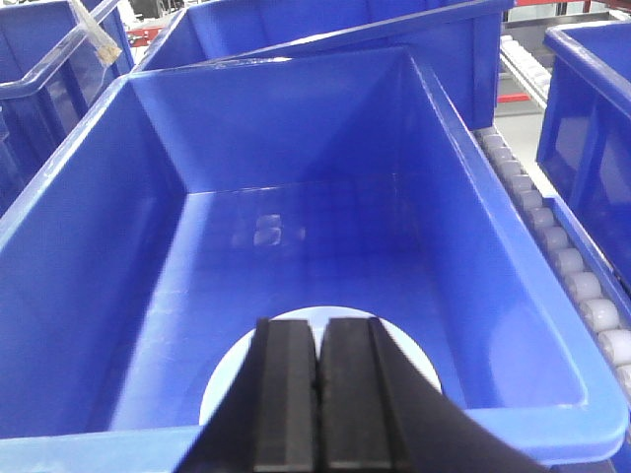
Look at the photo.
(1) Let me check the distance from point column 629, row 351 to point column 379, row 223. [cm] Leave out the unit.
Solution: 26.5
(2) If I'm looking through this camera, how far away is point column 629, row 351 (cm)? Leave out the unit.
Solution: 41.9
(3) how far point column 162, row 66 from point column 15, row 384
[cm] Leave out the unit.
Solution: 47.1
